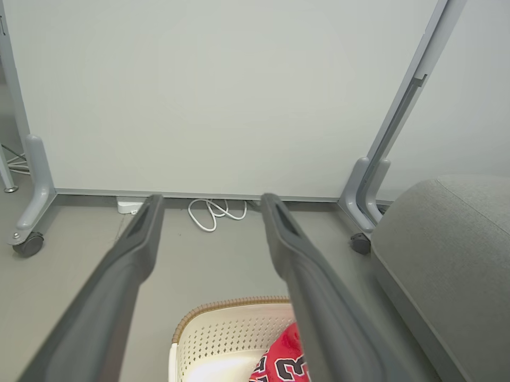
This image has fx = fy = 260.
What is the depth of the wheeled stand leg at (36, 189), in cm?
64.9
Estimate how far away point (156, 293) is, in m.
0.591
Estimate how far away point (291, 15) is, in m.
0.566
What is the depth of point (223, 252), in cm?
72.2
